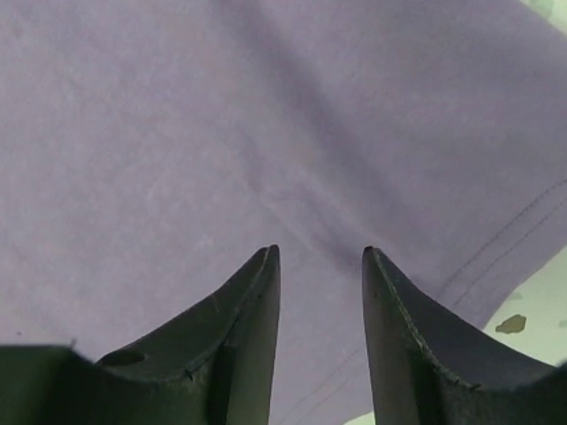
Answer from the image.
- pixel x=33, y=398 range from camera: 3 cm
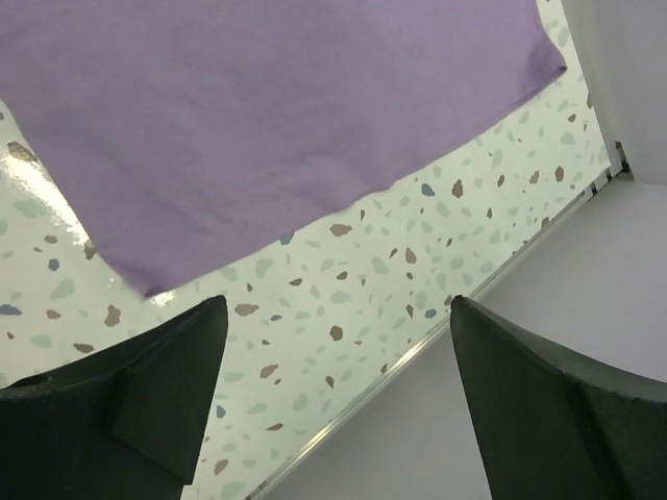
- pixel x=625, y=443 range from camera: 6 cm
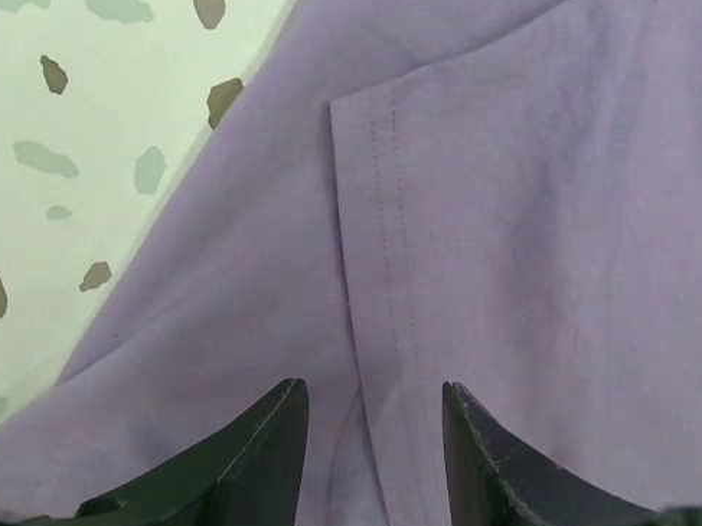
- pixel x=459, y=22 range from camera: 17 cm
